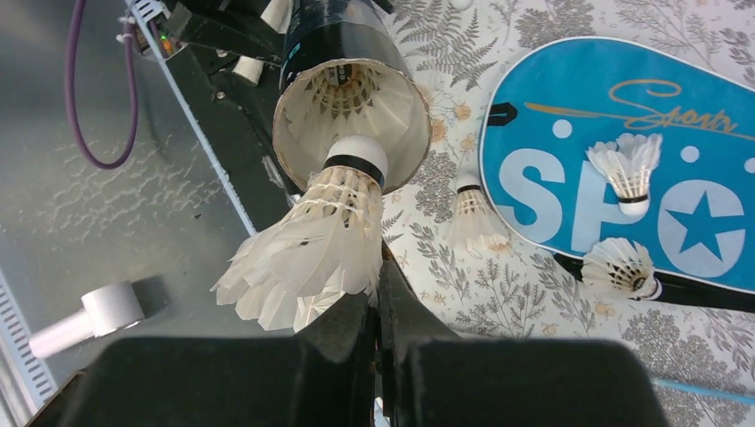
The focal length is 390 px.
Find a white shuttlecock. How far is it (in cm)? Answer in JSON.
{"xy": [625, 159], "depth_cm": 36.8}
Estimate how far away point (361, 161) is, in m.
0.15
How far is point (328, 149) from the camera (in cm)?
17.2
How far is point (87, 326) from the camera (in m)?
0.46
